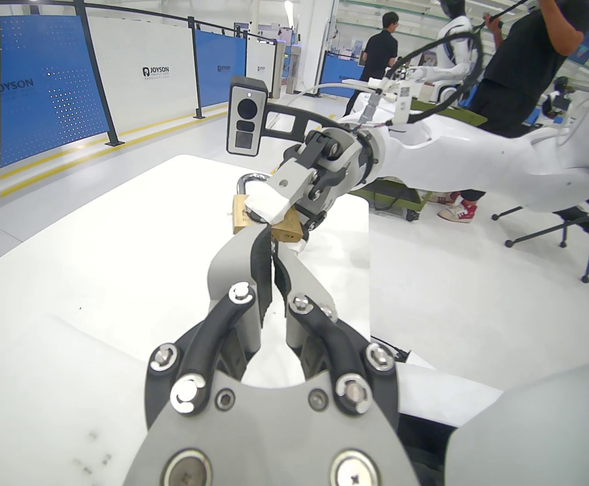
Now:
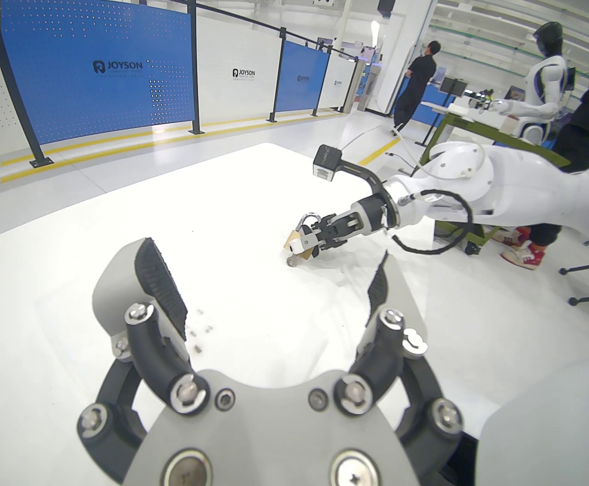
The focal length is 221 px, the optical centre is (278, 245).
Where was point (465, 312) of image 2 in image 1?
[416, 277]
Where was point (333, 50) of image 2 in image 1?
[249, 35]
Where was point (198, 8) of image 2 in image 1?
[89, 8]
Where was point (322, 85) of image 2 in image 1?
[245, 72]
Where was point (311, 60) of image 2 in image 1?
[229, 47]
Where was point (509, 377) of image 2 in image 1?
[465, 329]
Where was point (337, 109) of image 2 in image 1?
hidden
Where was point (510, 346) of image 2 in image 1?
[461, 299]
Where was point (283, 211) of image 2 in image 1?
[201, 244]
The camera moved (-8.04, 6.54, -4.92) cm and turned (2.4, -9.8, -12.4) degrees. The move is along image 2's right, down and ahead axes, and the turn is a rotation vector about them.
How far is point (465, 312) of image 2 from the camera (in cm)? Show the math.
In image 1: (416, 277)
Lens distortion: too large to triangulate
Estimated depth ~ 116.5 cm
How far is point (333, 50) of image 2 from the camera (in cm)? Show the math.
In image 1: (249, 35)
Lens distortion: too large to triangulate
Estimated depth ~ 382.0 cm
